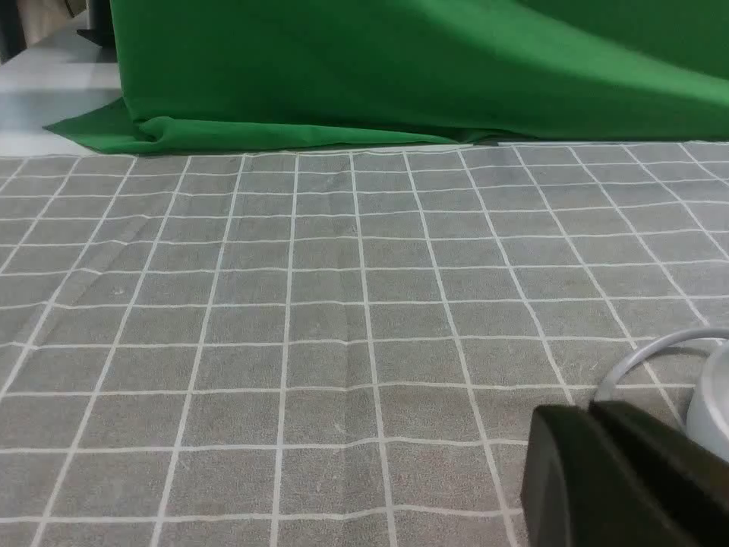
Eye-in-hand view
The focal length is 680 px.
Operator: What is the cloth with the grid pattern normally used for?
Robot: Covering a table
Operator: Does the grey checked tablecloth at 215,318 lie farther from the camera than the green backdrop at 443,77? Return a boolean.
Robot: false
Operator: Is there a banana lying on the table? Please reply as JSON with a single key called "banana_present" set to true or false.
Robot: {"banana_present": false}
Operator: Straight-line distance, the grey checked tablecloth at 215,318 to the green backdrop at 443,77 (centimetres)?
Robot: 30.2 centimeters
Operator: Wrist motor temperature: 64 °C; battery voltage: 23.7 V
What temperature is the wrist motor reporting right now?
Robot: The wrist motor is reporting 64 °C.
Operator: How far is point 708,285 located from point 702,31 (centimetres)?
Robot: 27.5 centimeters
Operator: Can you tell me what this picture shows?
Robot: A table covered with a grey cloth with a white grid pattern, with green fabric hanging behind it and part of a dark gripper and a white object with a cable at the lower right.
